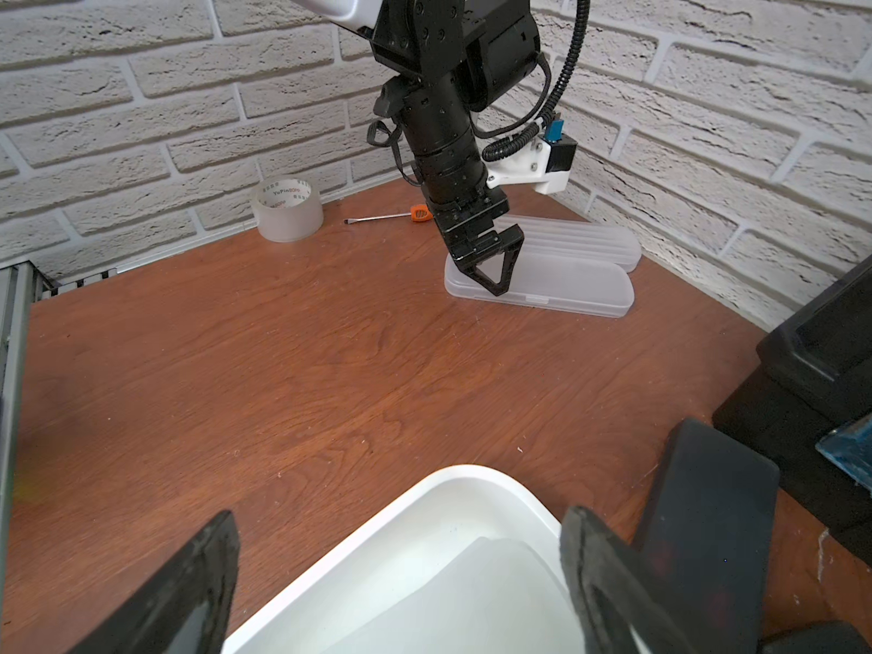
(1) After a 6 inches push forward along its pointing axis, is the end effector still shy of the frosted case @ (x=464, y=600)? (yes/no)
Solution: No.
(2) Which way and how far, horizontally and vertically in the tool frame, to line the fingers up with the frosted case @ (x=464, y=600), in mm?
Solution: It's 36 millimetres right and 154 millimetres down in the gripper's frame.
